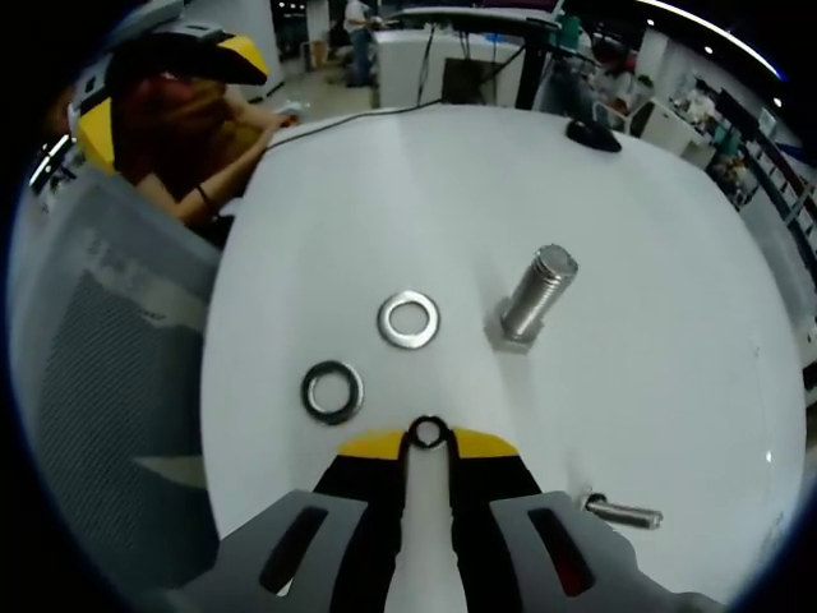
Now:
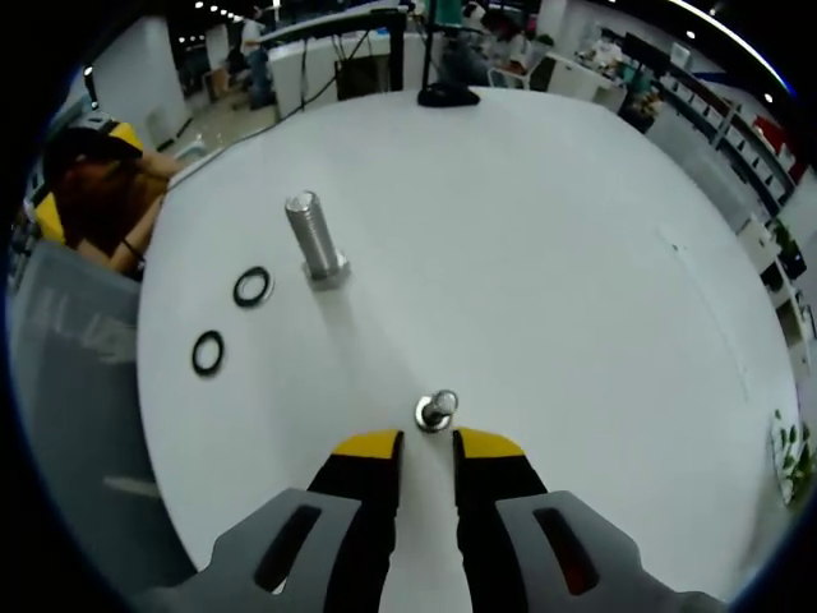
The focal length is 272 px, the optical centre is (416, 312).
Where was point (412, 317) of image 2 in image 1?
[586, 403]
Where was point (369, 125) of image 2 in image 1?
[523, 145]
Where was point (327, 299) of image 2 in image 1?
[505, 362]
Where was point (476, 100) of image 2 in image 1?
[618, 147]
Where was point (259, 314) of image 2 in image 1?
[413, 358]
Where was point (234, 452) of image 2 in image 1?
hidden
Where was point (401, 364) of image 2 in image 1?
[569, 453]
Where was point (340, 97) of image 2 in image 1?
[443, 95]
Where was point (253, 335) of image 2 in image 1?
[402, 384]
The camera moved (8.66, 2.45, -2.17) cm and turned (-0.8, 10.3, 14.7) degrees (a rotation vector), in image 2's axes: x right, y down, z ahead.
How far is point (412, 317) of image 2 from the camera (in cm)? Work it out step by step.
Match in image 1: (586, 403)
Lens distortion: too large to triangulate
Estimated depth ≈ 16.9 cm
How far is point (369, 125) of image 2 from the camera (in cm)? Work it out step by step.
Match in image 1: (523, 145)
Lens distortion: too large to triangulate
Estimated depth ≈ 29.2 cm
